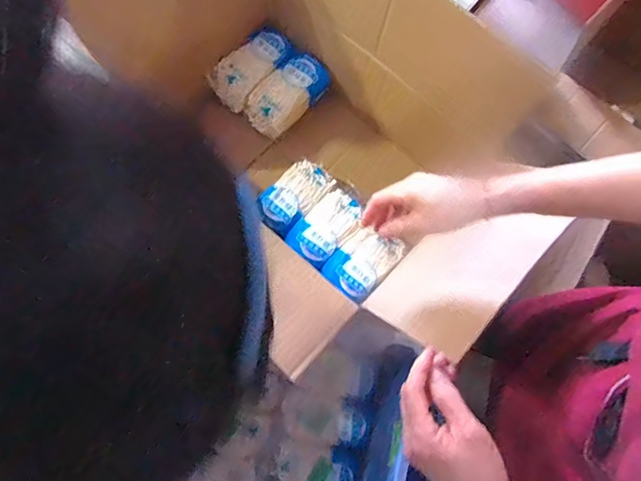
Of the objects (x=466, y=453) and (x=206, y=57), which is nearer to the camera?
(x=466, y=453)

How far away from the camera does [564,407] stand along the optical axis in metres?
0.560

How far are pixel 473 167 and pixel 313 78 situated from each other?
336mm

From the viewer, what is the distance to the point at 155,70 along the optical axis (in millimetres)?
818

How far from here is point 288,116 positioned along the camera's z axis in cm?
82.3

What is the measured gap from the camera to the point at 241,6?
2.630 ft

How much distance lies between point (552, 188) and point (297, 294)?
333 millimetres

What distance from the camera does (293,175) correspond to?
78.2 centimetres

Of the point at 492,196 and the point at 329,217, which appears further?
the point at 329,217

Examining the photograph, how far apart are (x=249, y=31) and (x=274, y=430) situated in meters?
0.735

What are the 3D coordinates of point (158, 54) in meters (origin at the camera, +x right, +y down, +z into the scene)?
(-0.290, -0.332, 0.812)

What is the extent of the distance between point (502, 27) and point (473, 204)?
1036 millimetres

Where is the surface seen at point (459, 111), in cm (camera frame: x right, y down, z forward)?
(24.0, -22.2, 78.2)

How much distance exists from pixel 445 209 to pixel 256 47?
557 millimetres

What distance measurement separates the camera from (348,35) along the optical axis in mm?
758

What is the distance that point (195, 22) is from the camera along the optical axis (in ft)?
2.637

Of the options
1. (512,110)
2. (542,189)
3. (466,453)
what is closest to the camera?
(466,453)

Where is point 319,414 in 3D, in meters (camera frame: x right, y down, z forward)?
(-0.002, 0.318, 0.833)

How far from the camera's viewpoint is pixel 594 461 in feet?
1.462

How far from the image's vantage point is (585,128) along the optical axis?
1.184 meters

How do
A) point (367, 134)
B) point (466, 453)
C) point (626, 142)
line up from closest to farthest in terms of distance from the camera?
point (466, 453), point (367, 134), point (626, 142)

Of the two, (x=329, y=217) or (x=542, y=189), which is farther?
(x=329, y=217)

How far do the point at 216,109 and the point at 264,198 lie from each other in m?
0.232
